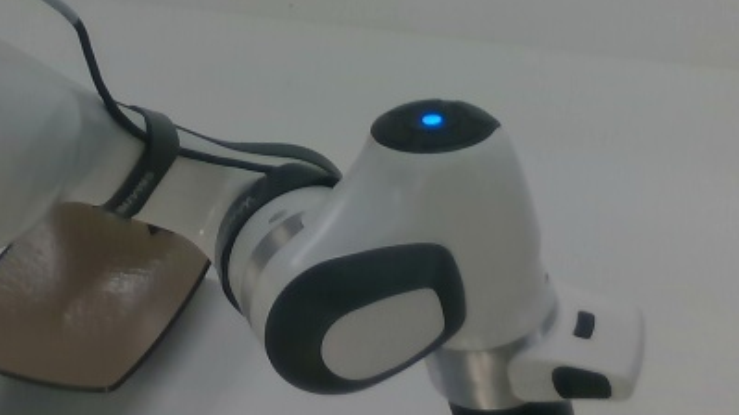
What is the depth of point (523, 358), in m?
0.64
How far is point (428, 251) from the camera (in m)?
0.60
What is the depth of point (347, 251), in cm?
59.7
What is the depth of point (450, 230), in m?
0.60
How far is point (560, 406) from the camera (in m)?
0.68
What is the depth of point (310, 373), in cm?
60.1
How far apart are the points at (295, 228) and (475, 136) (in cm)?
11.1
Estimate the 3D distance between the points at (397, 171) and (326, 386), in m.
0.12
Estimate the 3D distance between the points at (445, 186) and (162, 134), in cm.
16.9
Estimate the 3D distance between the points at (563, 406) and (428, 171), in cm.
20.2
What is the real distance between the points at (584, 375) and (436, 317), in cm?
10.2
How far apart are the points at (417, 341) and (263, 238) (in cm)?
10.2
